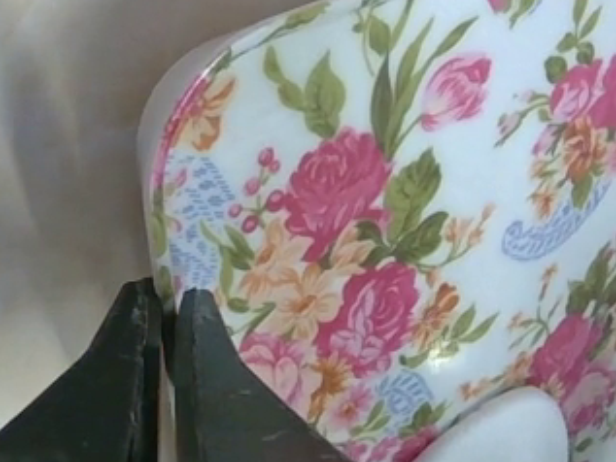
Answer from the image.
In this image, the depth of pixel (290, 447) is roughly 81 millimetres.
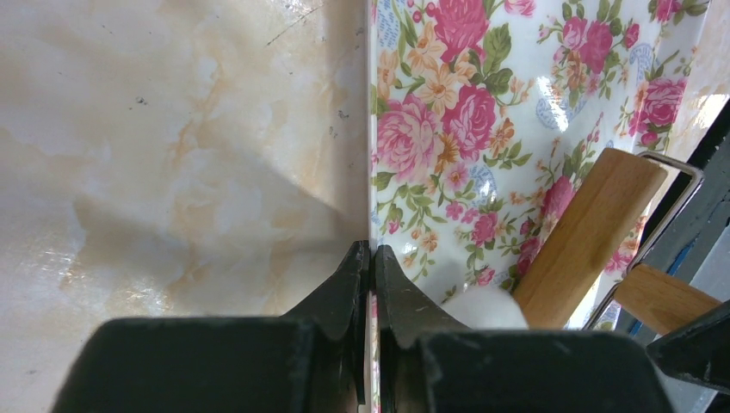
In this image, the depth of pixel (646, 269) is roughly 189 millimetres.
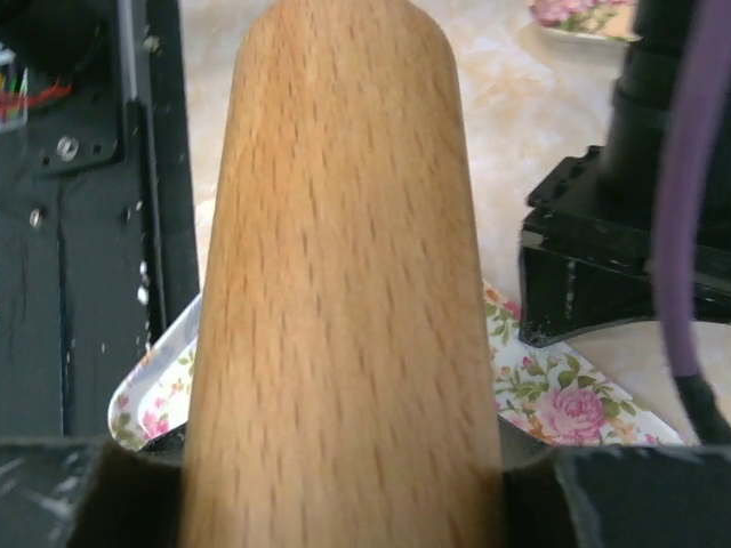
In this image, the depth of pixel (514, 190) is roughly 298 millimetres.
